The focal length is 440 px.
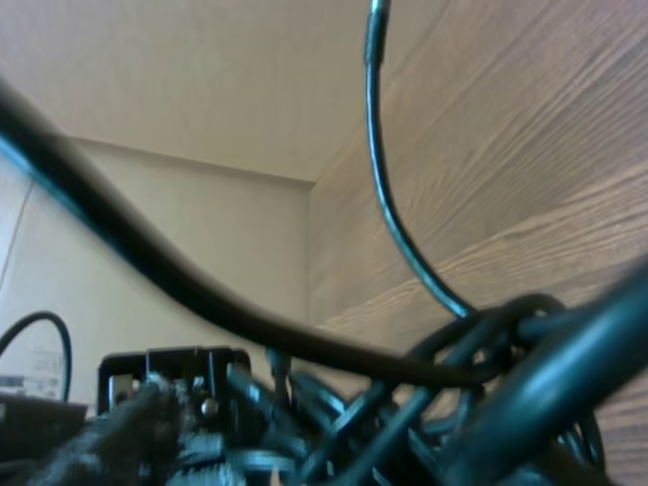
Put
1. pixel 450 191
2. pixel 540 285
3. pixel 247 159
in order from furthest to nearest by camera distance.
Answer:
pixel 247 159
pixel 450 191
pixel 540 285

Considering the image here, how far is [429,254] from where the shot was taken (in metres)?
0.606

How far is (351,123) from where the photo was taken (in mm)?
914

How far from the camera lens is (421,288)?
0.615 m

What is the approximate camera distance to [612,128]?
0.368m

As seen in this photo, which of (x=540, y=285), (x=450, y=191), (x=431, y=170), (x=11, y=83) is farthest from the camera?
(x=11, y=83)

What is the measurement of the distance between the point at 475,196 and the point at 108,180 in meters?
0.860

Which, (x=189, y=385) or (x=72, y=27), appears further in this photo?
(x=72, y=27)

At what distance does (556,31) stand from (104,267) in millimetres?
945

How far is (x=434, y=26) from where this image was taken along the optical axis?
66.2 centimetres

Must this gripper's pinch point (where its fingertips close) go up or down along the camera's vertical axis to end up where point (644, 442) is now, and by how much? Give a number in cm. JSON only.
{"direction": "down", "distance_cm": 11.1}

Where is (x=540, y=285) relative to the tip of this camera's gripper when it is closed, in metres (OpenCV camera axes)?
(0.209, 0.007, 0.327)

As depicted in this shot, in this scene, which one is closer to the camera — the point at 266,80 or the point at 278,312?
the point at 266,80

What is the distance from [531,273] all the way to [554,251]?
0.111ft

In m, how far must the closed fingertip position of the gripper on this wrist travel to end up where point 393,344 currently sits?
0.599

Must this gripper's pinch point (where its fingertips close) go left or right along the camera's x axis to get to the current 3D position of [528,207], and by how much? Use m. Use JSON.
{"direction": "right", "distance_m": 0.210}

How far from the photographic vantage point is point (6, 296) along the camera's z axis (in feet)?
2.899

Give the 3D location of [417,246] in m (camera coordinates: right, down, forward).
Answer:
(0.136, 0.005, 0.636)

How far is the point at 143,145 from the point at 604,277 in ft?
3.068

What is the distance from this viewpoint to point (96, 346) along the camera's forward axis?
0.924 m

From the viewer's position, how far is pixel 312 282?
42.35 inches

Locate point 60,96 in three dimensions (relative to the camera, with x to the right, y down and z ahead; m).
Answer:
(-0.512, -0.284, 0.841)

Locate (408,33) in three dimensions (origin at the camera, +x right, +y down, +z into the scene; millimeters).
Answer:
(134, -334, 693)

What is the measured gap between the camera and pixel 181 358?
212 mm

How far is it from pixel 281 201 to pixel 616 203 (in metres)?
0.896

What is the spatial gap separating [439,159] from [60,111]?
763 mm
